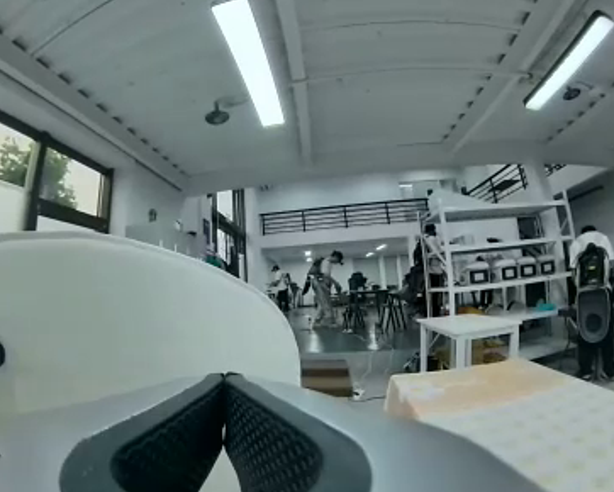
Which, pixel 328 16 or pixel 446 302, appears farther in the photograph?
pixel 446 302

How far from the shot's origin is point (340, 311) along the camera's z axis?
4685 mm

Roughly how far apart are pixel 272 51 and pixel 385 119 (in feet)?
5.277

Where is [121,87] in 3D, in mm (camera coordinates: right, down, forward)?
(-1445, -1364, 1532)

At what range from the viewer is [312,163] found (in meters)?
3.398

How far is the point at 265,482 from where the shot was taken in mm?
73

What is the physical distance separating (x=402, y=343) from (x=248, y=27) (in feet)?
12.255

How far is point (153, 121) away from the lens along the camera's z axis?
207.2 centimetres

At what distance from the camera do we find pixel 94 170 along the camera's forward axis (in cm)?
199.4

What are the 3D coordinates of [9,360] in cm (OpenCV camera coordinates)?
(-22.4, 9.6, 10.2)

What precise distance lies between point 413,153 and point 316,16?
7.920 feet

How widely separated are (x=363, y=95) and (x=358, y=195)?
2.720 metres

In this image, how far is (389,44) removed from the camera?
1763 millimetres

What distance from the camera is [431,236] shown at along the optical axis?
3.247 meters

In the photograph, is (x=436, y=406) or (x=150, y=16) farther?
(x=150, y=16)

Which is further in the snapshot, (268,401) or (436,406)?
(436,406)

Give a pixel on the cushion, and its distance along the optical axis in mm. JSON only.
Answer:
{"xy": [111, 313], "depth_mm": 170}

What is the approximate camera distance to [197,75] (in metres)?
1.698
